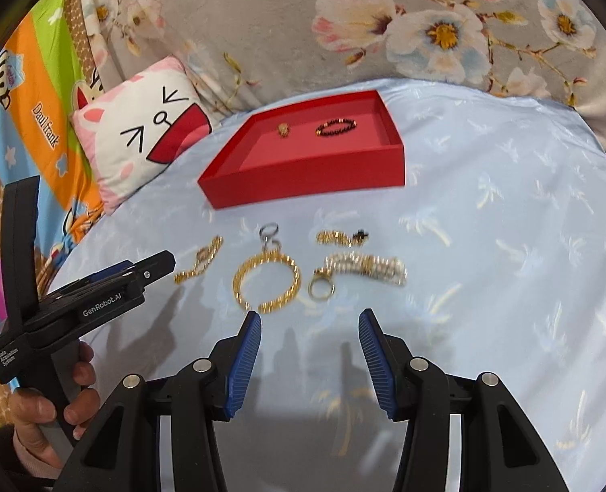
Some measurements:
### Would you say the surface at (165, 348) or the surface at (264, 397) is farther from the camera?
the surface at (165, 348)

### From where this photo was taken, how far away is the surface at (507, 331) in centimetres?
roughly 12.0 centimeters

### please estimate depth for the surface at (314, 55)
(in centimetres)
roughly 42.9 centimeters

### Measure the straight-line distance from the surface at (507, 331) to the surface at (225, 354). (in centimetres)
roughly 17.3 centimeters

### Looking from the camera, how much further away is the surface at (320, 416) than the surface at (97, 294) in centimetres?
roughly 2.4 centimeters

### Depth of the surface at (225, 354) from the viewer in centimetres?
roughly 8.4 centimeters

